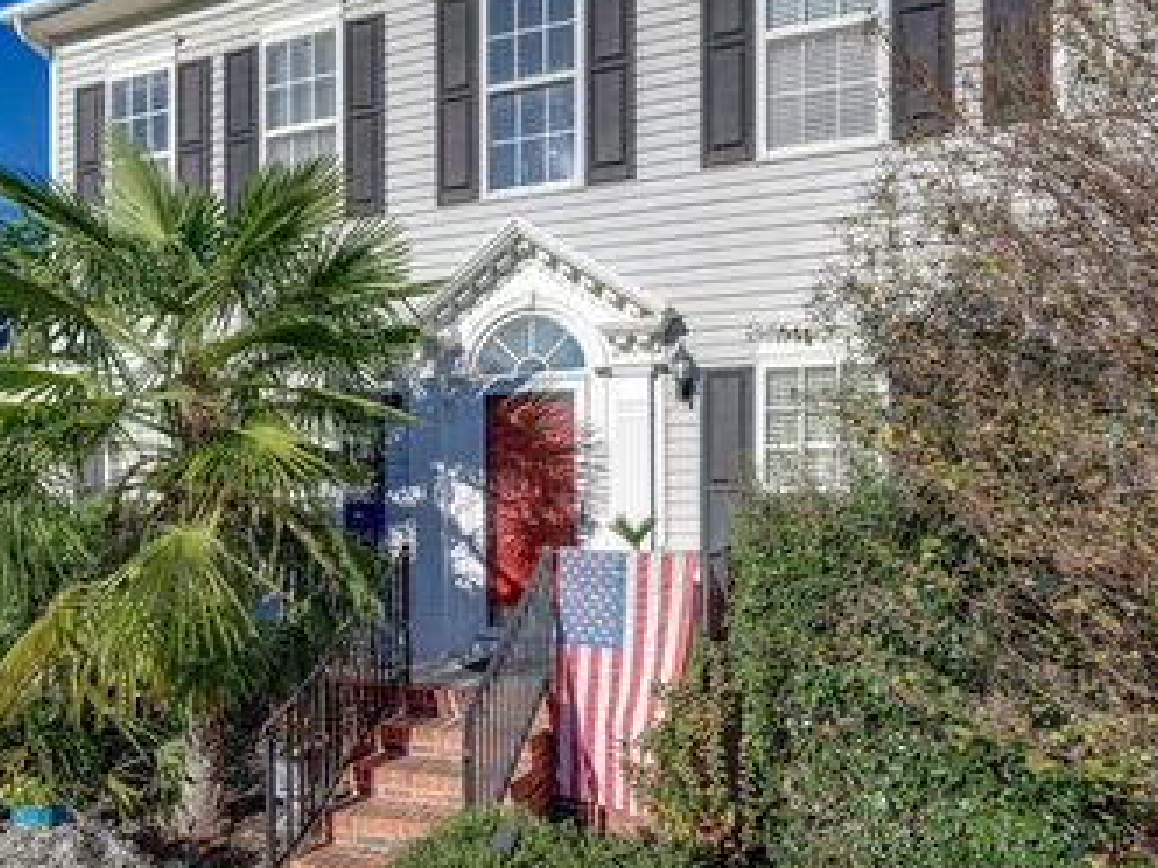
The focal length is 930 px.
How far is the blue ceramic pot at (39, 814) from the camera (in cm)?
532.2
